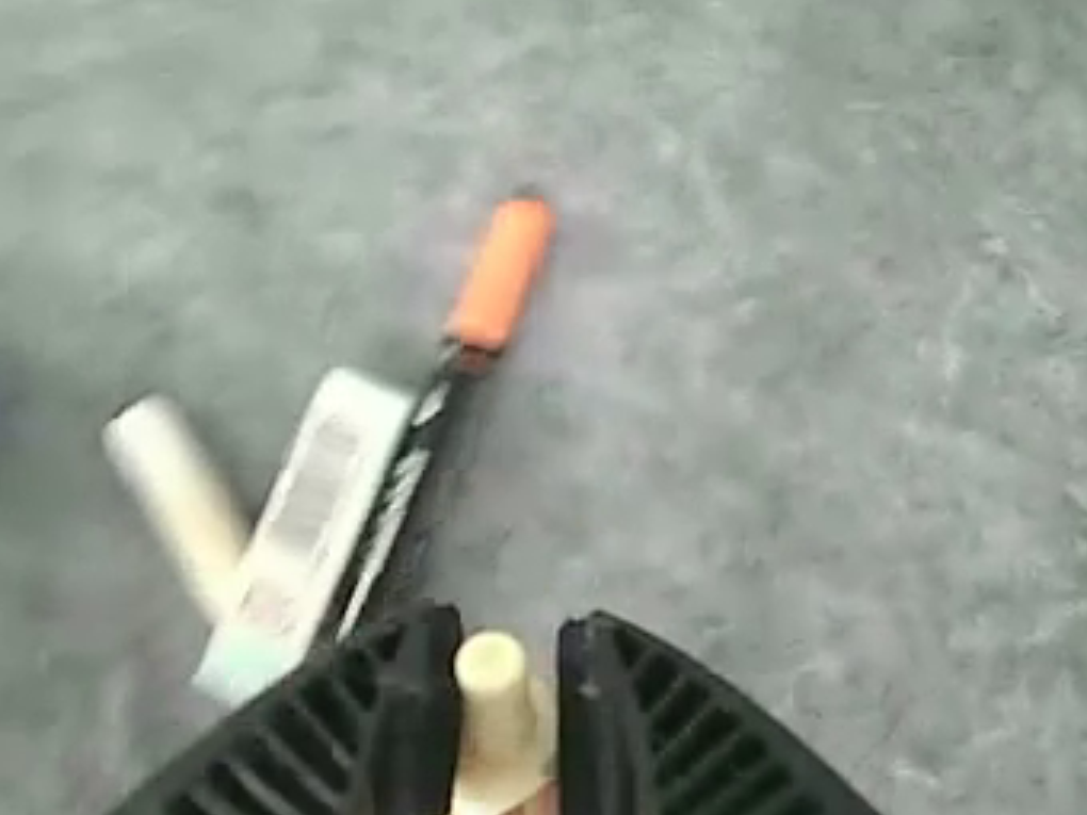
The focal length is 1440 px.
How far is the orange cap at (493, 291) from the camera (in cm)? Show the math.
True size ≈ 2.9 cm
Edge pixels: (472, 343), (534, 196)
Size in pixels = √((534 - 472)² + (343 - 196)²) = 160 px
Distance from the camera = focal length · true size / size in pixels = 1440 · 2.9 / 160 = 26.1 cm
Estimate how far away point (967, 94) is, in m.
0.25
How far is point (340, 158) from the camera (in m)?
0.27
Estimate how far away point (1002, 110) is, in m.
0.25
